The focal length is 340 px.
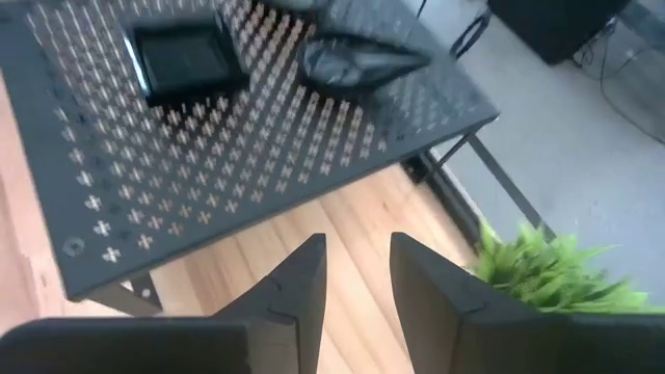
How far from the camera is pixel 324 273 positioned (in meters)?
0.084

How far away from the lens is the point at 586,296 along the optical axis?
21.3cm

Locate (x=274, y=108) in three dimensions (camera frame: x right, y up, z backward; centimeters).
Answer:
(-3.9, 5.7, -23.6)

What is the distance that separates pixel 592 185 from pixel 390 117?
1892mm

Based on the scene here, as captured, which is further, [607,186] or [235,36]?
[607,186]

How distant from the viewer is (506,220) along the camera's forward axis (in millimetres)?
1445

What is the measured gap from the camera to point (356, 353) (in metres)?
0.304

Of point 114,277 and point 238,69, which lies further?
point 238,69

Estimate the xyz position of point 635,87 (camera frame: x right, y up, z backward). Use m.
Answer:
(1.923, 0.642, -2.112)

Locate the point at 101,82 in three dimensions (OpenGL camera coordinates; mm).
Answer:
(-147, 69, -215)

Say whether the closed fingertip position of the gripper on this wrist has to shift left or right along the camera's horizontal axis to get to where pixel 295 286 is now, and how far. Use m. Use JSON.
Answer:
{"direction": "left", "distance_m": 0.018}

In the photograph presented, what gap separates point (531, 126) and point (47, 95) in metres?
2.002

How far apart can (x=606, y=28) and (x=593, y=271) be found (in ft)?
8.374

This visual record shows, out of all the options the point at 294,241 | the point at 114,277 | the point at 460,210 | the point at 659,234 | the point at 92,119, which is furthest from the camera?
the point at 659,234

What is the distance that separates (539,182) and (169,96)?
5.804 ft

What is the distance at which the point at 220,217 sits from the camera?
193 mm

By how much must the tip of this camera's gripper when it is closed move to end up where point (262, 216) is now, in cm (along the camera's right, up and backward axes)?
(-5.0, 0.3, -9.0)

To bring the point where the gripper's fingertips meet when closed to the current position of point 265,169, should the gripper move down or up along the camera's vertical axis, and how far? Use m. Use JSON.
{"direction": "up", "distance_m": 0.031}

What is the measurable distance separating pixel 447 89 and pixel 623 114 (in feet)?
7.832

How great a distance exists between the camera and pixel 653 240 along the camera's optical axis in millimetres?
1591

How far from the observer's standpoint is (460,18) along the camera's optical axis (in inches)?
81.22

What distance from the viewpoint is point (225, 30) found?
227mm

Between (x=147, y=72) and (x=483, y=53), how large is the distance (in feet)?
7.020

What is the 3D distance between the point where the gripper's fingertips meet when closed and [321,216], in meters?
0.248

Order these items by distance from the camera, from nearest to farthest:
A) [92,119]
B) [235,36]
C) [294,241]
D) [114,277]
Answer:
[114,277]
[92,119]
[235,36]
[294,241]

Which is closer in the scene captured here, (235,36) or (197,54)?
(197,54)

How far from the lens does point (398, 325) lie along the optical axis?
0.323m
